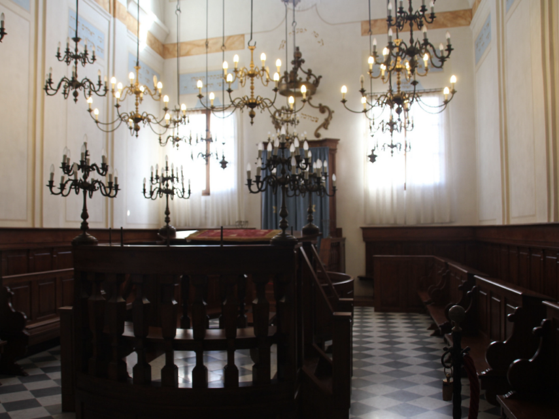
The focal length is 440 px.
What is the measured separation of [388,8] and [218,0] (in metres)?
7.30

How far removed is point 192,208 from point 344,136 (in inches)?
160

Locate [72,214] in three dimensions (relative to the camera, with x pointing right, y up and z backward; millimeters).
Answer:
(-3599, -91, -7613)

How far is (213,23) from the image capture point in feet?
36.4

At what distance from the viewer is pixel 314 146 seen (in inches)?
397

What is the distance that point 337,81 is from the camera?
10.3m

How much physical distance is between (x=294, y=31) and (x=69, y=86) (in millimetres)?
6063

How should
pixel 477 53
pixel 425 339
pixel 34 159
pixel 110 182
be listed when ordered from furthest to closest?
1. pixel 477 53
2. pixel 34 159
3. pixel 425 339
4. pixel 110 182

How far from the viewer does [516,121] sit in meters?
7.01

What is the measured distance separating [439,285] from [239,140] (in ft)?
20.6

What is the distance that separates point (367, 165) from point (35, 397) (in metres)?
8.05

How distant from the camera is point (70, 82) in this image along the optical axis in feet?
20.0

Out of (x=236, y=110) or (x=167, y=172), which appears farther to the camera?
(x=236, y=110)

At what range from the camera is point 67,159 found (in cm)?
408

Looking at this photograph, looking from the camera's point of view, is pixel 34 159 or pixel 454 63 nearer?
pixel 34 159

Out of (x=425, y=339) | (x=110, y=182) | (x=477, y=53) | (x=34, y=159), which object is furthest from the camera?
(x=477, y=53)

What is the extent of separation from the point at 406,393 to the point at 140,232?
23.2 ft

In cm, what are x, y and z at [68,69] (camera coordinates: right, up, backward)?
(-369, 244, -764)

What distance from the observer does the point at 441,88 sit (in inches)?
385

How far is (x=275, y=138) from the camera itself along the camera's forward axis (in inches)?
363

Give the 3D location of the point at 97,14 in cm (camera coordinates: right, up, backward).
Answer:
(-360, 387, -867)

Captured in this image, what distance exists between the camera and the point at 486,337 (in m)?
3.86

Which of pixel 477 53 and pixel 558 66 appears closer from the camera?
pixel 558 66
